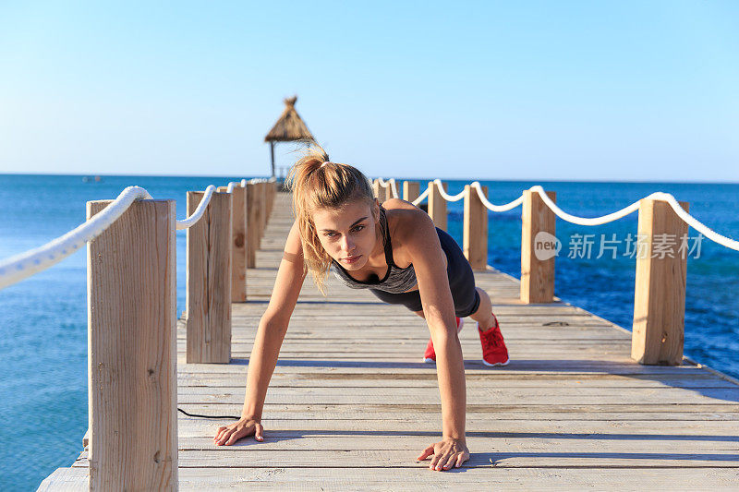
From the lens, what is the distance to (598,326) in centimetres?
485

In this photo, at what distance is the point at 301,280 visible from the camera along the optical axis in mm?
2688

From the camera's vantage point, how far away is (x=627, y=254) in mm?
24938

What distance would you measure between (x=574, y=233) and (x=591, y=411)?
34.0 meters

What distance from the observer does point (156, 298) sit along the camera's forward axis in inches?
66.1

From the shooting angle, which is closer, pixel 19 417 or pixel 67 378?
pixel 19 417

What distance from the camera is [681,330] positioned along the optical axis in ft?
12.3

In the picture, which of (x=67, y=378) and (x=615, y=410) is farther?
(x=67, y=378)

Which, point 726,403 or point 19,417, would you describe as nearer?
point 726,403

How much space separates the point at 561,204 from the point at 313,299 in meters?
57.2

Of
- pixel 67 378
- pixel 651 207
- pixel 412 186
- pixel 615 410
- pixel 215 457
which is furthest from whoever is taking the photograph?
pixel 412 186

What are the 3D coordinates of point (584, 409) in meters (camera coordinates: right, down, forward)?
(0.98, 0.75, 3.01)

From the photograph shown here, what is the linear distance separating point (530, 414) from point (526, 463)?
22.2 inches

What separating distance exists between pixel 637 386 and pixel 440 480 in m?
1.60

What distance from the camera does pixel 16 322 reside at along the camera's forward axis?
9.32m

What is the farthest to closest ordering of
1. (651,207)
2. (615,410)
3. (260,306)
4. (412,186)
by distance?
(412,186), (260,306), (651,207), (615,410)

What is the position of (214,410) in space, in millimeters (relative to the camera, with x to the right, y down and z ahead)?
(-688, 731, 2934)

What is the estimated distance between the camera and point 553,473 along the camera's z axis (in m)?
2.31

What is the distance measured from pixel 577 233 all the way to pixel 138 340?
3638cm

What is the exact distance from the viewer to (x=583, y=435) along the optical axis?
106 inches

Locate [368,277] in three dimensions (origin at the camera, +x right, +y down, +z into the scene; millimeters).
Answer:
(-6, 136, 2859)

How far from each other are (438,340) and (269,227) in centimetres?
1179

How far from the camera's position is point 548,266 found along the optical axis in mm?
5609
